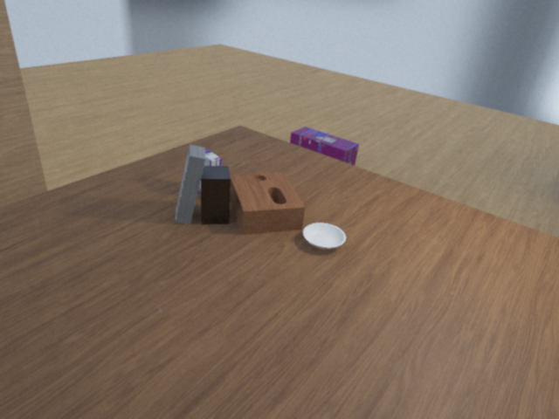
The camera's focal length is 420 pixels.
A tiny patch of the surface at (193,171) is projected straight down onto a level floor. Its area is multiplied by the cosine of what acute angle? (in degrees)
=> 90
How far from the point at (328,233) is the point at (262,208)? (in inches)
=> 6
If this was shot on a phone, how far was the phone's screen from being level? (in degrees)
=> 59
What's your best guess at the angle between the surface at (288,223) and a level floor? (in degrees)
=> 90
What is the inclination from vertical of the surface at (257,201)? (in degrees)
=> 90
